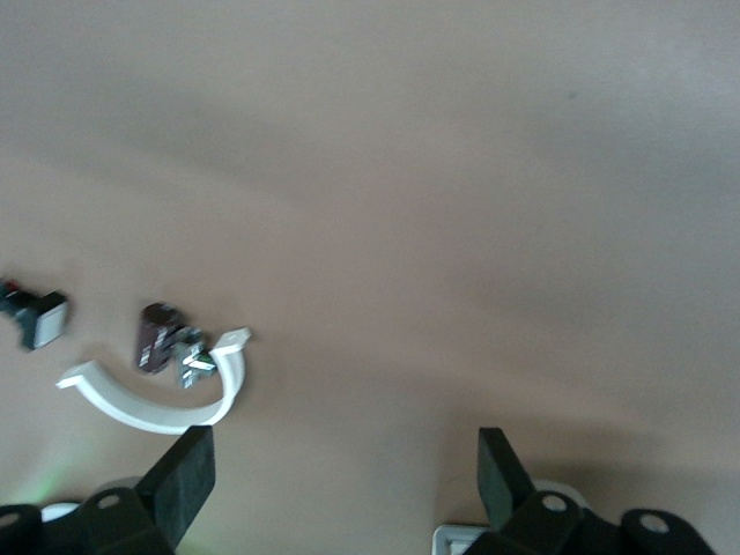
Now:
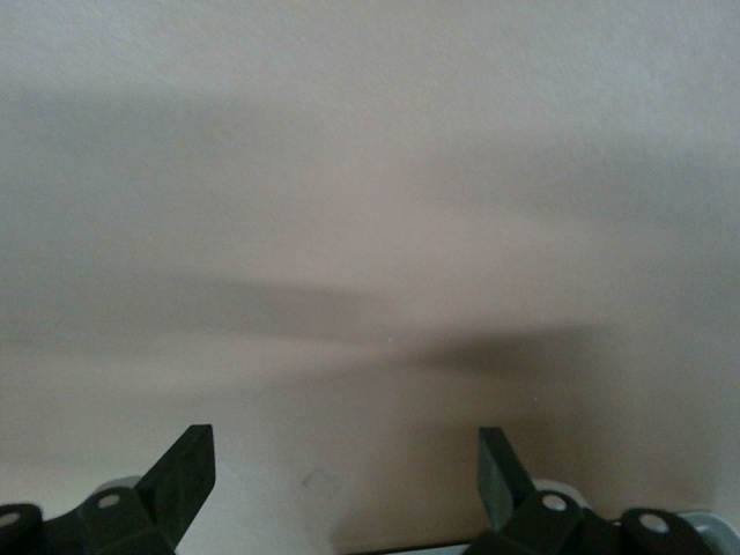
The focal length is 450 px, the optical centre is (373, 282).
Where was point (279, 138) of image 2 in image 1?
[535, 314]
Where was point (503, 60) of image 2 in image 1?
[679, 310]
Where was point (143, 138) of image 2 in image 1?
[455, 295]
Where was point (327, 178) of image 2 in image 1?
[552, 339]
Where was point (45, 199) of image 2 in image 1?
[374, 309]
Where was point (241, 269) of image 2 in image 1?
[475, 369]
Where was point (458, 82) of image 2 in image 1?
[649, 314]
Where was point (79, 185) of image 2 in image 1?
[400, 307]
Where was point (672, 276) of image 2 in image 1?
[720, 426]
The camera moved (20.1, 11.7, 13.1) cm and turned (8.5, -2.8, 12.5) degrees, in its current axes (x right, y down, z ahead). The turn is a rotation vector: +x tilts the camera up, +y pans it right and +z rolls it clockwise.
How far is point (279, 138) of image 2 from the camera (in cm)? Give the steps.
In image 1: (535, 314)
Lens distortion: small
Corrected for the turn = (535, 314) rotated by (-8.5, 2.8, -12.5) degrees = (574, 343)
Parallax in x = 574 - 279 = 295 px
Pixels from centre = 574 - 373 = 201 px
Depth = (focal length * move right - pixels from centre * move ahead) / parallax = (450 * 20.1 - 201 * 13.1) / 295 = (9045 - 2633.1) / 295 = 6411.9 / 295 = 21.7 cm
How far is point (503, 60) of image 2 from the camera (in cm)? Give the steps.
In image 1: (679, 310)
Lens distortion: small
Corrected for the turn = (679, 310) rotated by (-8.5, 2.8, -12.5) degrees = (721, 307)
Parallax in y = 307 - 60 = 247 px
Pixels from centre = 307 - 282 = 25 px
Depth = (focal length * move down - pixels from centre * move ahead) / parallax = (450 * 11.7 - 25 * 13.1) / 247 = (5265 - 327.5) / 247 = 4937.5 / 247 = 20.0 cm
